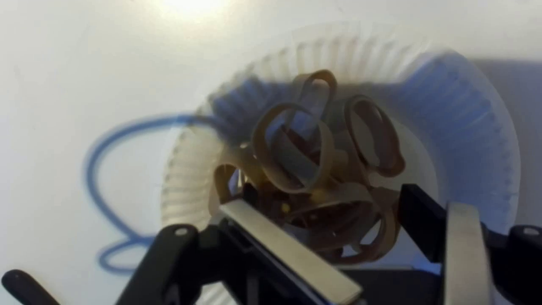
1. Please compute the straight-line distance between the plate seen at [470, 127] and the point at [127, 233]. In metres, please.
About 0.229 meters apart.
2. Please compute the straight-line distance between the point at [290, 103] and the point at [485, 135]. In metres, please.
About 0.117 meters apart.
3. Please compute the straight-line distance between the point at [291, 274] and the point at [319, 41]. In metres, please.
About 0.129 meters apart.
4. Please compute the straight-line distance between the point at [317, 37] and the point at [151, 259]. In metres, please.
About 0.136 meters apart.
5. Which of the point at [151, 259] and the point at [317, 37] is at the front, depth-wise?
That would be the point at [151, 259].
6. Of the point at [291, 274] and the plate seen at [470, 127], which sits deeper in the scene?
The plate seen at [470, 127] lies farther out.
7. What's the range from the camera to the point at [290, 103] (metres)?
The point at [290, 103] sits about 0.167 meters away.
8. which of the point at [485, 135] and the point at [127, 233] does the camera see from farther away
That's the point at [127, 233].
